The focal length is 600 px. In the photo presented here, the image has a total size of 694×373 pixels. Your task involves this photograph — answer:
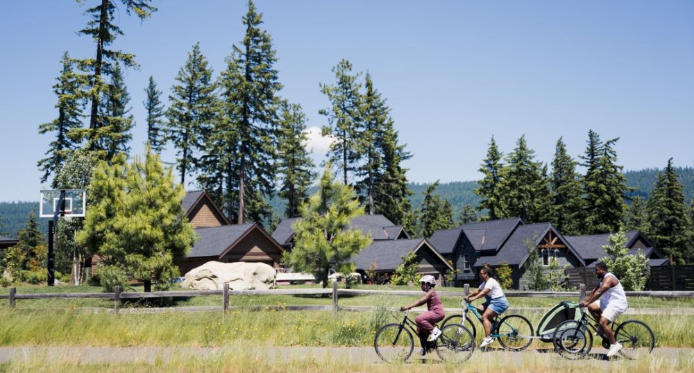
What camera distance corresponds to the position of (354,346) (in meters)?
14.0

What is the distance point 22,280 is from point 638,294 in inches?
1679

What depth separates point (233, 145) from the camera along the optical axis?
58.3 metres

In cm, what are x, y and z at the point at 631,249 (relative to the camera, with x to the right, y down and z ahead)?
(2874, 635, 6075)

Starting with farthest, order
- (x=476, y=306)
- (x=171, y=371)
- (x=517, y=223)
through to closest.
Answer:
(x=517, y=223) > (x=476, y=306) > (x=171, y=371)

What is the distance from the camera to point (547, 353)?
471 inches

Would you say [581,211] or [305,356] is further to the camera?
[581,211]

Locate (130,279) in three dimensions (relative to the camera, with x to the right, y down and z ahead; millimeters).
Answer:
(-10110, 4333, 28094)

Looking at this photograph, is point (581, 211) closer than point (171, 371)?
No

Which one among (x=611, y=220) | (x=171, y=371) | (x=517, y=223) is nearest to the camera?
(x=171, y=371)

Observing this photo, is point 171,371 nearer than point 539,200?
Yes

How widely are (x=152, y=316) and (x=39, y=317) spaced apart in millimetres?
2884

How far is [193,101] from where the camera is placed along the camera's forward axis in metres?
65.1

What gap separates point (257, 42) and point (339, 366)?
50.8 metres

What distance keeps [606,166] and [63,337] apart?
6777cm

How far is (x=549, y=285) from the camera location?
135 ft

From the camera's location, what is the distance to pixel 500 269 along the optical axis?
46875 millimetres

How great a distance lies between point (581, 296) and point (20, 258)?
54228 mm

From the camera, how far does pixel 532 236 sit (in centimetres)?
5328

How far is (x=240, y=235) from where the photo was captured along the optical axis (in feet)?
128

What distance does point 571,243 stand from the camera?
202 feet

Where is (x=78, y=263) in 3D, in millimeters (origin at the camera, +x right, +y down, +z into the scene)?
(-17865, 5094, 39906)

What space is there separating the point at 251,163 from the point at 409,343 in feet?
154
